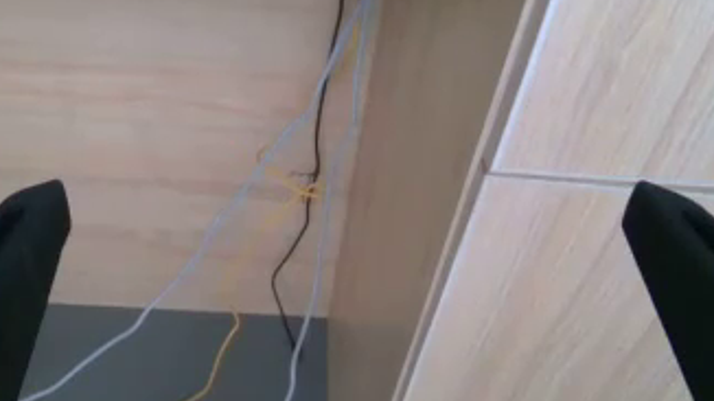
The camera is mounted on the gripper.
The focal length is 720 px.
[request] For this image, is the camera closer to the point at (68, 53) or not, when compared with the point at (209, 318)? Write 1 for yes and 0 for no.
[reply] 1
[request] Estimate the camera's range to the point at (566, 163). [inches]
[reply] Around 18.6 inches
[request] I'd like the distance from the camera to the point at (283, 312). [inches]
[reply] Around 53.5 inches
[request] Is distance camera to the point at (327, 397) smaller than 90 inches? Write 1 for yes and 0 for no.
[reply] 1
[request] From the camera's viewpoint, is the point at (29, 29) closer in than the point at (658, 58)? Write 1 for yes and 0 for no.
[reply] 0
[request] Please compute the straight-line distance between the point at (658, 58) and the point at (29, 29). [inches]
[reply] Around 31.8 inches
